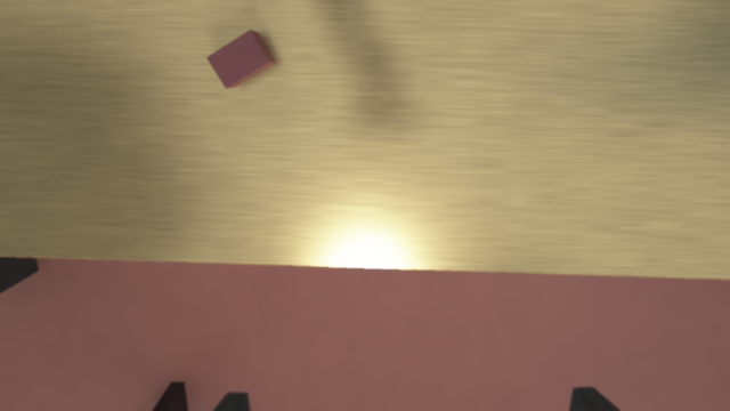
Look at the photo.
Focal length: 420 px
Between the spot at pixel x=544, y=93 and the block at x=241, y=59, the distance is 24.1 centimetres.
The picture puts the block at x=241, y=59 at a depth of 32.0 centimetres.
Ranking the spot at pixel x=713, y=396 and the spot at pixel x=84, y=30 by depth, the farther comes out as the spot at pixel x=713, y=396.
